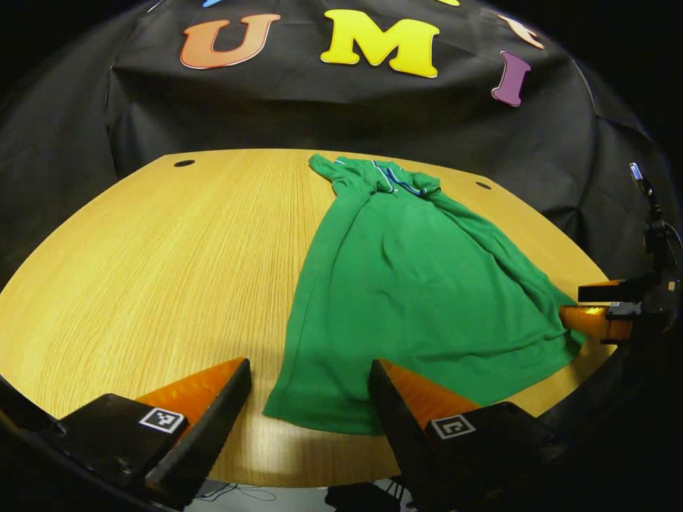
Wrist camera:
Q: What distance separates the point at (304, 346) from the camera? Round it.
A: approximately 6 in
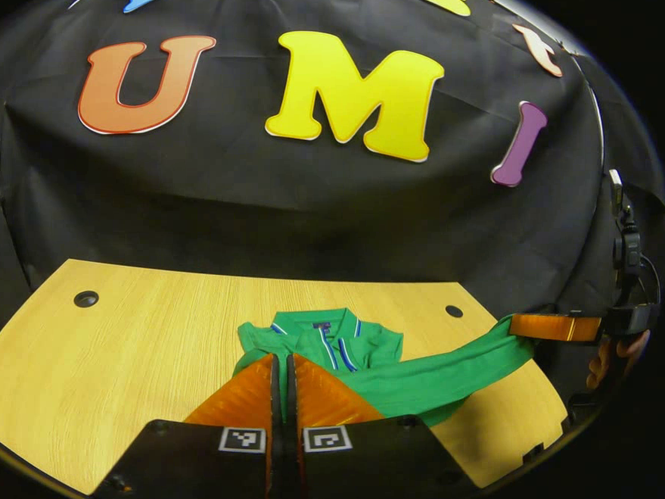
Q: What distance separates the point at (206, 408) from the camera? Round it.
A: approximately 3 in
